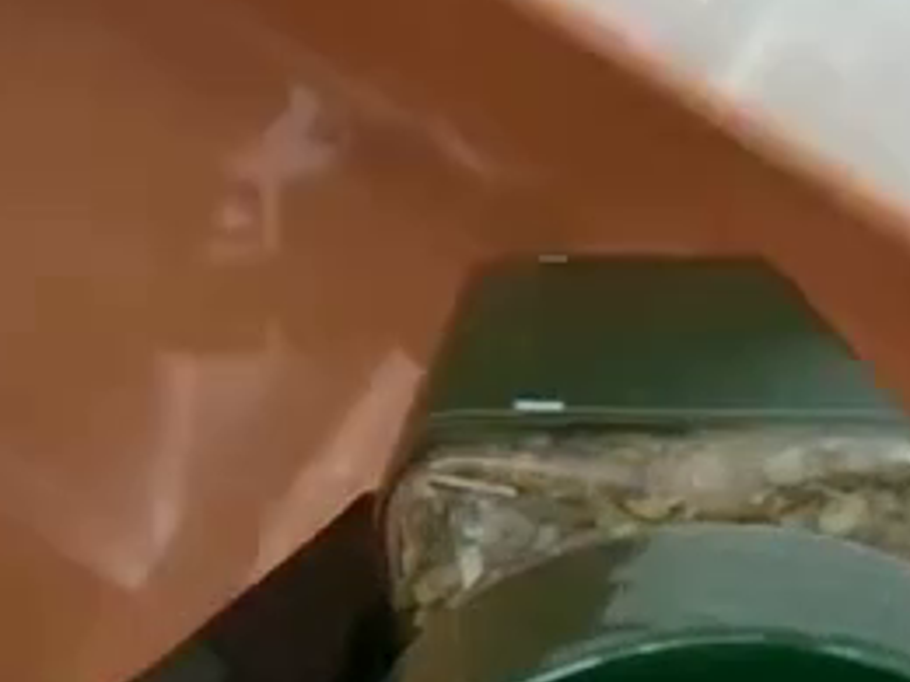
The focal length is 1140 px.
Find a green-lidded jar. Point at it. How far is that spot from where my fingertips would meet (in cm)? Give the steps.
Where the fingertips would meet: pixel (652, 555), depth ≈ 11.0 cm
Green-lidded jar: pixel (652, 396), depth ≈ 8.7 cm
Ahead = object depth − fingertip depth = 8.7 − 11.0 = -2.3 cm
Right of the fingertips ≈ -0.2 cm
Down from the fingertips ≈ -1.6 cm
Total distance = √(ahead² + right² + down²) = √((-2.3)² + (-0.2)² + (-1.6)²) = 2.8 cm
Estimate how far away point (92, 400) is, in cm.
20.9
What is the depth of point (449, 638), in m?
0.066
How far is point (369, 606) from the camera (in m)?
0.080
